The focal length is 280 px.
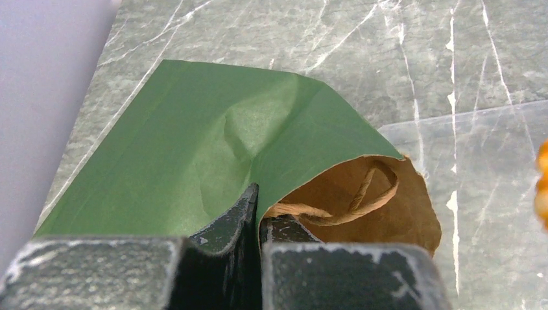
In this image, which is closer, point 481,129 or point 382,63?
point 481,129

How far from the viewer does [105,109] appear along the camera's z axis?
407 mm

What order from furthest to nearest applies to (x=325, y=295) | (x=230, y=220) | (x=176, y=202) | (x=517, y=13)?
(x=517, y=13) > (x=176, y=202) > (x=230, y=220) > (x=325, y=295)

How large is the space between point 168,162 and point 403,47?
1.030 feet

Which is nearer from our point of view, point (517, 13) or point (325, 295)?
point (325, 295)

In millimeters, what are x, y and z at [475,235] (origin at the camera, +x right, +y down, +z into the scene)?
(201, 80, 276)

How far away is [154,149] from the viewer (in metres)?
0.239

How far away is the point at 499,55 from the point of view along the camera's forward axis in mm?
328

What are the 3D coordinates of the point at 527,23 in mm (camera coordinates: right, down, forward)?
(304, -158, 334)

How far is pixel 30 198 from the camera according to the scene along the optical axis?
0.375 metres

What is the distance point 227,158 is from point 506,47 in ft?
1.180

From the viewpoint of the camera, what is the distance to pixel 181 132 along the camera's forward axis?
0.758 ft

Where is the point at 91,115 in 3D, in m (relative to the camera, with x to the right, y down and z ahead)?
(-0.269, -0.058, 0.408)

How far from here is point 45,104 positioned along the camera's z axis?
390mm

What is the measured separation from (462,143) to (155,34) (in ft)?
1.479

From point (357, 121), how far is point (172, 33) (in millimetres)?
386

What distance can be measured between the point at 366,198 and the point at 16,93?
443 mm

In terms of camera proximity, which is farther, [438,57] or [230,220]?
[438,57]

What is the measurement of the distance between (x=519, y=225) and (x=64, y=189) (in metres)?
0.540

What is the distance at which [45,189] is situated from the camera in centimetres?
39.1

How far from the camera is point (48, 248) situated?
0.034m

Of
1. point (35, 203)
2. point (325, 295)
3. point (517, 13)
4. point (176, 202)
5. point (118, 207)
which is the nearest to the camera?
point (325, 295)

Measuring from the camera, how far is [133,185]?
231 mm
